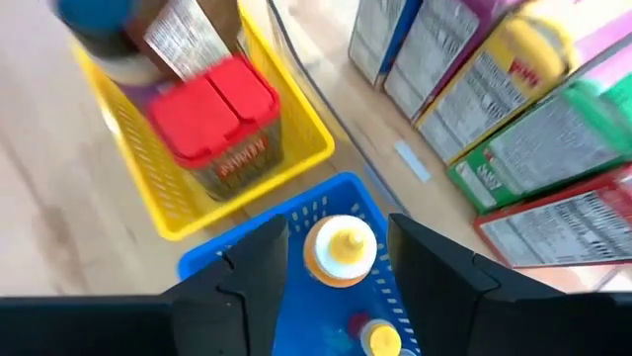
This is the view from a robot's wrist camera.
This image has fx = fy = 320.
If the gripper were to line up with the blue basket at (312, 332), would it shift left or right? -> Left.
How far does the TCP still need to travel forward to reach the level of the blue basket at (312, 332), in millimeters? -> The blue basket at (312, 332) is 68 mm ahead.
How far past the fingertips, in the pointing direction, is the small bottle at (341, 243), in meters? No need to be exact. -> Roughly 0.02 m.
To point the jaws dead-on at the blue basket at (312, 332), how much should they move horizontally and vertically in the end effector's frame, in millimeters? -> Move 12 mm to the left and 117 mm down.
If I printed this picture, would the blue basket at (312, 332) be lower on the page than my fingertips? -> Yes.
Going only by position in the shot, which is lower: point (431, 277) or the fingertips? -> Point (431, 277) is lower in the shot.
